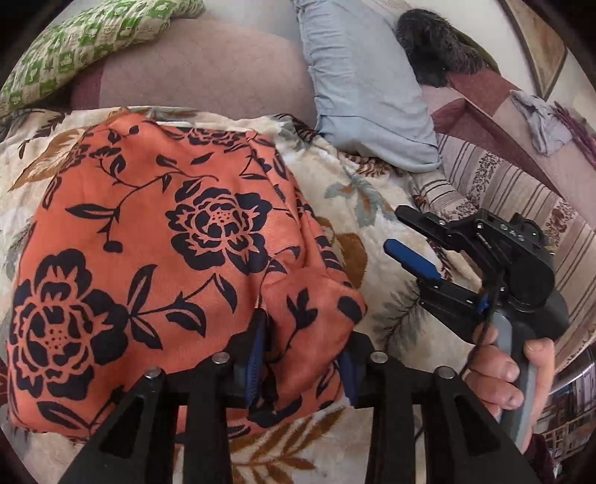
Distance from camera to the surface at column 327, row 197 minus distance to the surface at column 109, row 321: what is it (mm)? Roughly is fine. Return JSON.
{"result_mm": 234}
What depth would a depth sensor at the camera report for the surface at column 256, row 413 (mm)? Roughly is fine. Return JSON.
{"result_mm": 107}
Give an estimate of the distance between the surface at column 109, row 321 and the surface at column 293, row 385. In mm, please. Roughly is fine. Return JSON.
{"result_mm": 97}
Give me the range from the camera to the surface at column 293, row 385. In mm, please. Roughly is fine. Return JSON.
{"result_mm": 98}
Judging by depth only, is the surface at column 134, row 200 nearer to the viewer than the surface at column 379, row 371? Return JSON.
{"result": false}
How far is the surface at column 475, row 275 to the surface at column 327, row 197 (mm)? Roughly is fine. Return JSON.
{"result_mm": 320}
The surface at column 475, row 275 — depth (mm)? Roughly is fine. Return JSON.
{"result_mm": 338}
